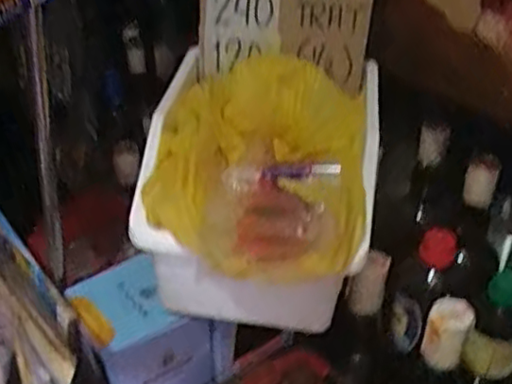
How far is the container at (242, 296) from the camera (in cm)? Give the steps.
Edge pixels: (196, 47), (196, 317)
Actual size ≈ 22.8 cm
Size in the image = 317 - 47 = 270 px
Focal length ≈ 680 px
Depth = focal length * actual size / size in the image = 680 * 22.8 / 270 = 57.4 cm
